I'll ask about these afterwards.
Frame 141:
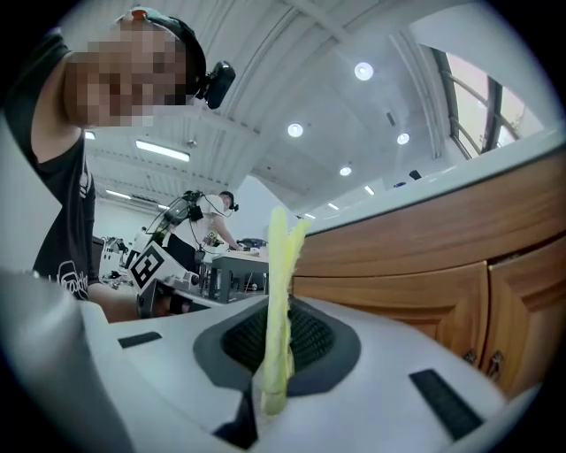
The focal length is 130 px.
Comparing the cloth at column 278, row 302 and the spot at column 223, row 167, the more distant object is the spot at column 223, row 167.
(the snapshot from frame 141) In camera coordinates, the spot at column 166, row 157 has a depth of 2346 mm.
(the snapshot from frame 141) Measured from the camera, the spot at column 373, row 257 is 137 mm away.
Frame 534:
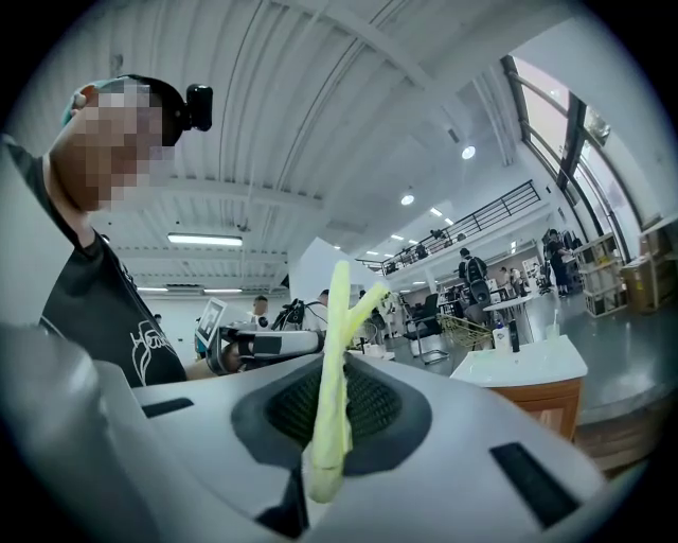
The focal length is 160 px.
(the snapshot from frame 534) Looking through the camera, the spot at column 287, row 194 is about 1972 mm away.
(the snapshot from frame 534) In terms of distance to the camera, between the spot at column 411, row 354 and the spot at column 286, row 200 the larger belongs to the spot at column 411, row 354.
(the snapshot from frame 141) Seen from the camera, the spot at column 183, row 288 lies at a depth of 164 mm.
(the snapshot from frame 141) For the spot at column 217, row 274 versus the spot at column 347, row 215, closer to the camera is the spot at column 347, row 215.
